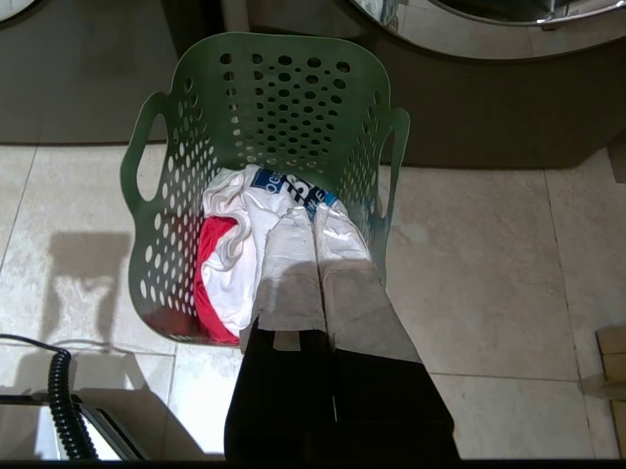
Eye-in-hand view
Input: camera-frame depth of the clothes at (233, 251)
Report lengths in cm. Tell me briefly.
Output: Around 62.2 cm.
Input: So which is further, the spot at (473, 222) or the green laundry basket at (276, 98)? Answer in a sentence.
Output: The spot at (473, 222) is the farther one.
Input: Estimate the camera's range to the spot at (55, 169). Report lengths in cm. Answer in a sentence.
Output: That's 79.3 cm.
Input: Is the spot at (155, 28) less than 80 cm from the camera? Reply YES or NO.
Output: YES.
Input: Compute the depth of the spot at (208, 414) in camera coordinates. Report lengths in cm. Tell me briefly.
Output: About 67.2 cm.
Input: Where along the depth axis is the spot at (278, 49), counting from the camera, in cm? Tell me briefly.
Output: 56.0 cm from the camera.
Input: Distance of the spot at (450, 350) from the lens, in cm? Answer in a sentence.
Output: The camera is 74.7 cm from the spot at (450, 350).
